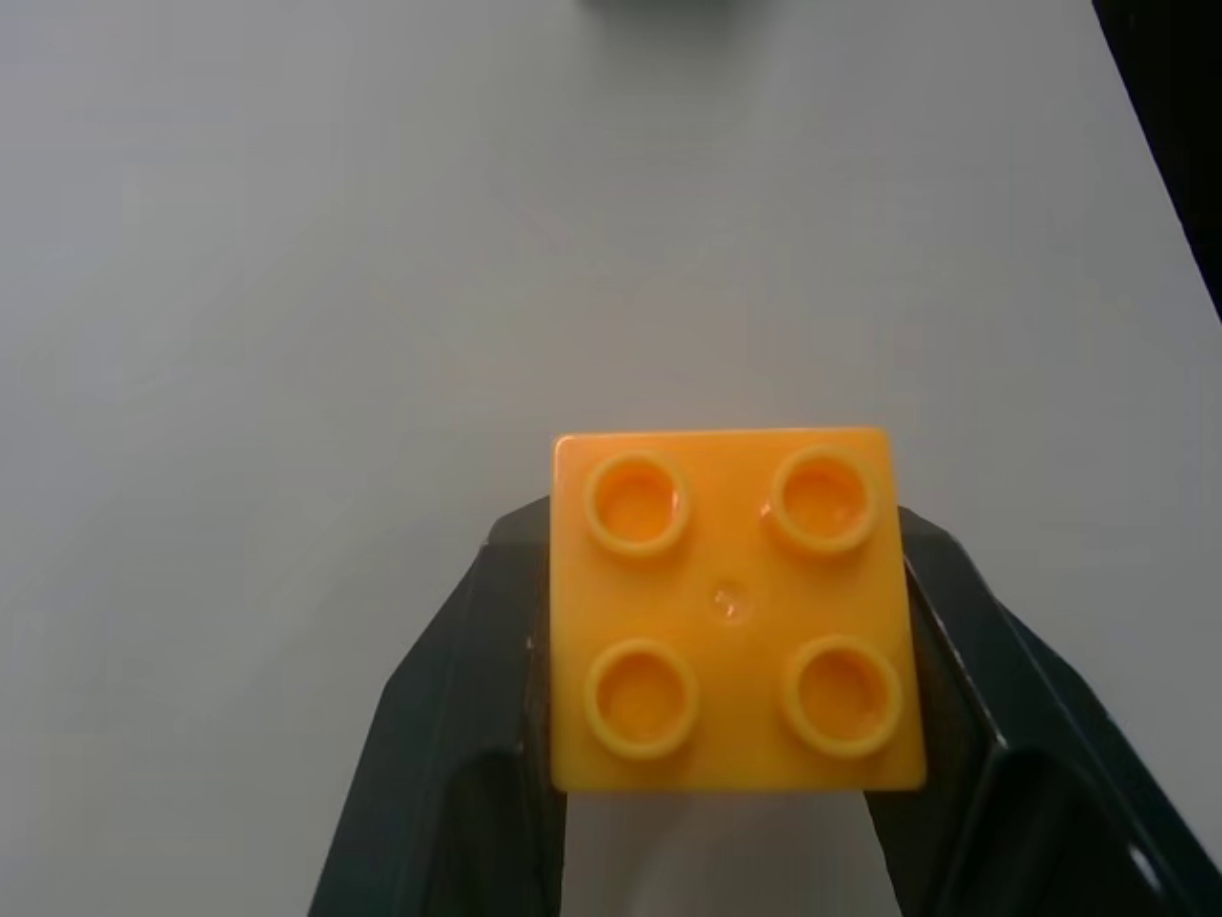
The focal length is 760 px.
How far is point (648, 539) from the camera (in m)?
0.073
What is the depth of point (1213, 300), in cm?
13.7
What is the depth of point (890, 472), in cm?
7.5
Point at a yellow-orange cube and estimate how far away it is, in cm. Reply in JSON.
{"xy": [732, 639], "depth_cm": 7.0}
